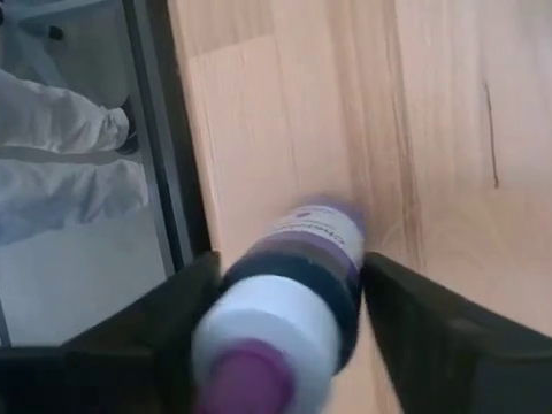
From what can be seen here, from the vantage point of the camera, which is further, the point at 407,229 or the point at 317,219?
the point at 407,229

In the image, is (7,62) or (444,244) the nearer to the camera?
(444,244)

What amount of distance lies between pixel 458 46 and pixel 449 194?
5.1 centimetres

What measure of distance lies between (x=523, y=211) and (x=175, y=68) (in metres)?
0.151

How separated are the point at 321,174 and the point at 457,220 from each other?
0.053 meters

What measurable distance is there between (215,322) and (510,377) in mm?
45

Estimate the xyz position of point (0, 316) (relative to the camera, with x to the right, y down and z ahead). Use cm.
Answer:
(-101.5, 40.5, 133.1)

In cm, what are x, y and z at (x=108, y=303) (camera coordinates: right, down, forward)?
(-51.1, 29.3, 111.9)

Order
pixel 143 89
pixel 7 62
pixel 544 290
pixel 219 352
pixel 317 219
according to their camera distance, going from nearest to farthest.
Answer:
pixel 219 352, pixel 317 219, pixel 544 290, pixel 143 89, pixel 7 62

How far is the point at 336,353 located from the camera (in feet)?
0.235

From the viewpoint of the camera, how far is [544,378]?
0.044m

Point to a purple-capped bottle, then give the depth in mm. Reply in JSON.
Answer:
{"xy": [282, 311], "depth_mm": 66}

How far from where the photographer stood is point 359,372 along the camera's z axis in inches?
6.43

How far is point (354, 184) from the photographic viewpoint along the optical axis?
149mm

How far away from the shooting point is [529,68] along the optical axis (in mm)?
122

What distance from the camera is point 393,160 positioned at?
0.465ft

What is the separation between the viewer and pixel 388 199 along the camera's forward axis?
0.145 meters

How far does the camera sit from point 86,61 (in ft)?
3.281
